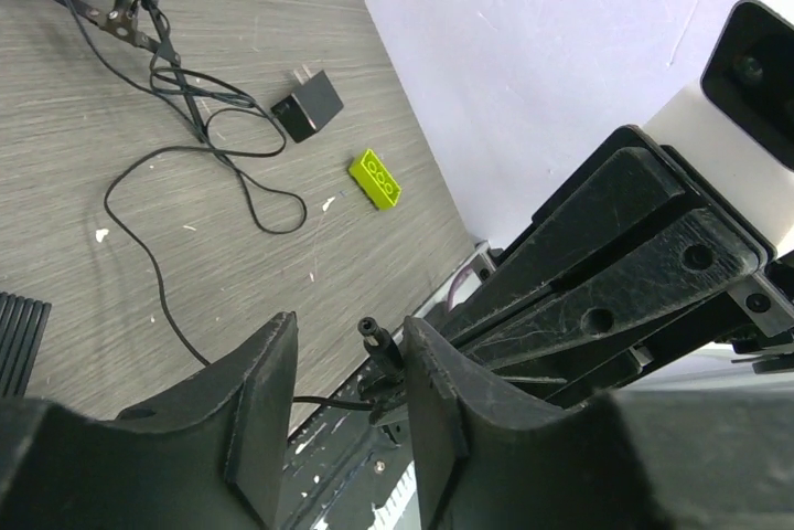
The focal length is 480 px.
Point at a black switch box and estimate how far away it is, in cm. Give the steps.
Location: (306, 110)
Edges: (295, 88), (323, 125)
Span in the image = sqrt((323 - 295)**2 + (125 - 88)**2) = 46 px
Physical span ~ 4.3 cm
Distance from the camera = focal length * physical span / span in the image = 480 * 4.3 / 46 = 44.9 cm
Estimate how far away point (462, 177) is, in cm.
72.0
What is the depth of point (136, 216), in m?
0.323
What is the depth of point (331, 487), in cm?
38.2
